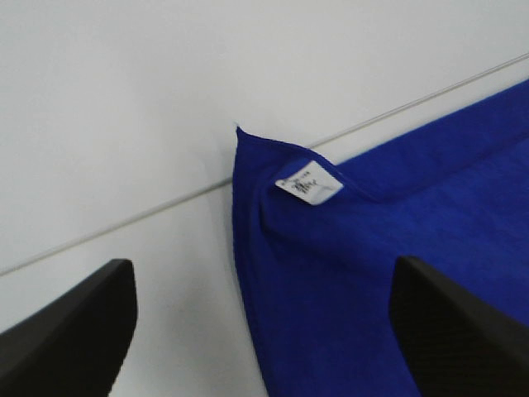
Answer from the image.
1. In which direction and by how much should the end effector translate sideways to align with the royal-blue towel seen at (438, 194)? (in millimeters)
Right 115 mm.
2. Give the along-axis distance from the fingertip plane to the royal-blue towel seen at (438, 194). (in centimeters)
14.1 cm.
